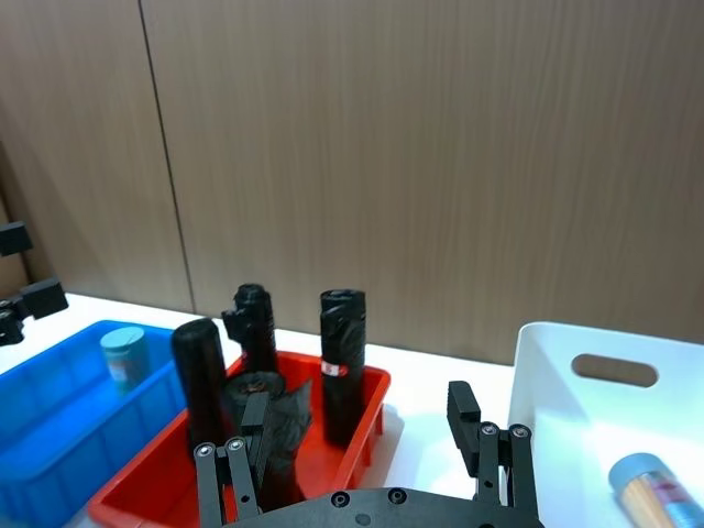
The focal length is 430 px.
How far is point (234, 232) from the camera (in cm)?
66.7
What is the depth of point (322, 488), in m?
0.408
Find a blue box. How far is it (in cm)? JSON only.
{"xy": [77, 455], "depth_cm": 38.0}
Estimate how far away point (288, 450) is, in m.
0.300
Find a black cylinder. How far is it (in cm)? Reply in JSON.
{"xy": [343, 307], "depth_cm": 41.5}
